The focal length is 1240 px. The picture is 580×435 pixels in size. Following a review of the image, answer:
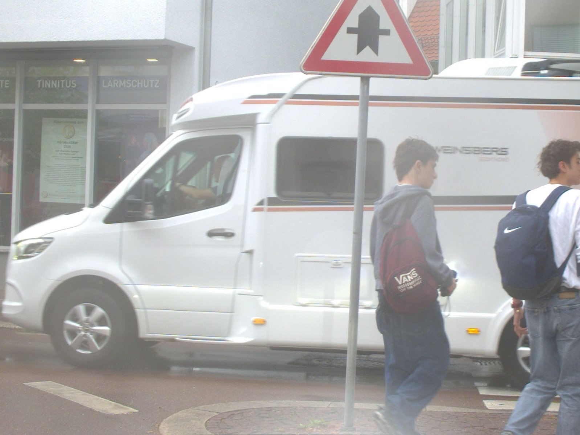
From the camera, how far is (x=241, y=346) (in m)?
10.6

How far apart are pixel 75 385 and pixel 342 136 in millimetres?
3022

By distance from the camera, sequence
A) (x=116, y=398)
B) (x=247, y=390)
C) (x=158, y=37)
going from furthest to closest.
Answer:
1. (x=158, y=37)
2. (x=247, y=390)
3. (x=116, y=398)

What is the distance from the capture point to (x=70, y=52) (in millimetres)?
16873

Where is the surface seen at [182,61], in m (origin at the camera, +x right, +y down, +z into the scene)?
(-1.43, -2.06, 16.51)

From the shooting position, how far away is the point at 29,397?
9.15 m

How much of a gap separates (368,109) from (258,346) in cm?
221

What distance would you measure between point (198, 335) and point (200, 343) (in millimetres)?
98

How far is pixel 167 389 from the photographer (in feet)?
32.6

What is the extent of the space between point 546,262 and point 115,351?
5545 mm

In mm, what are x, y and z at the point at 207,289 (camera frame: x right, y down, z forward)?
(-711, 620, 10739)

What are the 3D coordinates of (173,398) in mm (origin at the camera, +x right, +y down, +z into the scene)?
(-986, 1522, 10515)

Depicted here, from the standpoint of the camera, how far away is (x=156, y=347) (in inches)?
424

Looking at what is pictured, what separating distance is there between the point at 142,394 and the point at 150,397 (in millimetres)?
165

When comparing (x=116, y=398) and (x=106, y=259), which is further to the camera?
(x=106, y=259)

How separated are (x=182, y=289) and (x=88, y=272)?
0.85 metres

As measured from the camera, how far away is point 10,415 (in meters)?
8.49

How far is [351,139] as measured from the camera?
34.3 ft

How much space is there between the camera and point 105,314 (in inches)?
426

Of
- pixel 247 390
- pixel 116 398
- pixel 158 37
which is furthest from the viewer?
pixel 158 37

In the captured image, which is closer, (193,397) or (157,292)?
(193,397)

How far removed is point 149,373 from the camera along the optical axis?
10.7 m

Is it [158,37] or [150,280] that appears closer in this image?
[150,280]
